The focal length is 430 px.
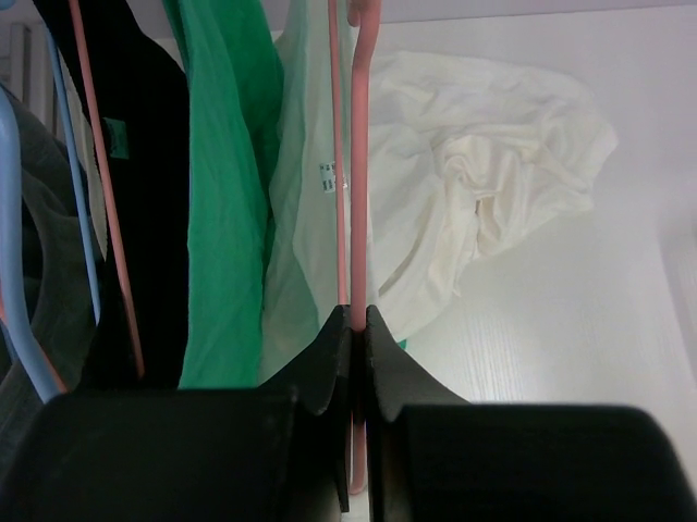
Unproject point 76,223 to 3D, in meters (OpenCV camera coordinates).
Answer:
(-0.182, -0.025, 0.277)

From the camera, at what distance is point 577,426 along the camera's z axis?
32mm

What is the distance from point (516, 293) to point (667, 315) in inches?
7.37

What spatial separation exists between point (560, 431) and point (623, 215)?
59.0cm

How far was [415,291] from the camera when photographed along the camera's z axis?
0.426m

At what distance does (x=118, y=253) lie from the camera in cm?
20.3

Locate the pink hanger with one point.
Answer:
(356,163)

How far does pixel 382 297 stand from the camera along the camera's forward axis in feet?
1.358

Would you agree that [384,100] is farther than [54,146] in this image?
Yes

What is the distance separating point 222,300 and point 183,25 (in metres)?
0.133

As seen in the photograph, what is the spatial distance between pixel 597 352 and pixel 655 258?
0.465 ft

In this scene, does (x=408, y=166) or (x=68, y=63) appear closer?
(x=68, y=63)

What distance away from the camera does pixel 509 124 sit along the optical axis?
1.719 ft

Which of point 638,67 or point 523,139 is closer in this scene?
point 523,139

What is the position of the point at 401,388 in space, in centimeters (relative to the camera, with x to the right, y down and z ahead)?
(0.9, 2.3, 7.9)

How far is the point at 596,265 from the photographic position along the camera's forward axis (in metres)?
0.511

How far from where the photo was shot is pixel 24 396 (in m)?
0.183

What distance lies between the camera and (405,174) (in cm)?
43.9

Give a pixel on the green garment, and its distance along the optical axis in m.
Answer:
(223, 196), 0.232 m
